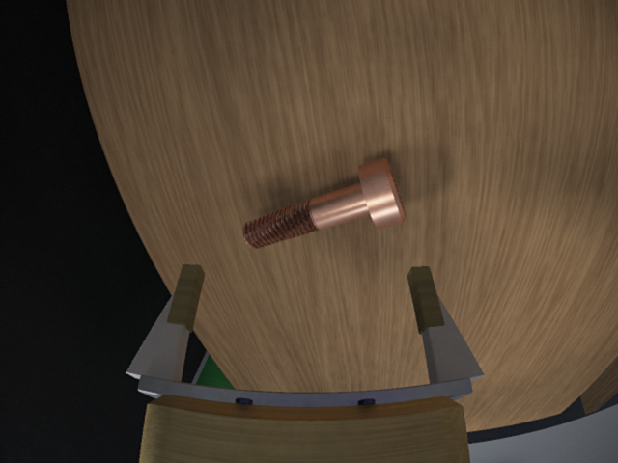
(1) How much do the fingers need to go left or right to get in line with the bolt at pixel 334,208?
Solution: right by 0.6 in
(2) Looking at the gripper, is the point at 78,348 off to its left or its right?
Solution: left
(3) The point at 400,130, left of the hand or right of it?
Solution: right
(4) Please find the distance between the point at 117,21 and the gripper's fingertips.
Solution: 8.3 in
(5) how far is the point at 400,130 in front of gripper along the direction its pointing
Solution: 3.2 in
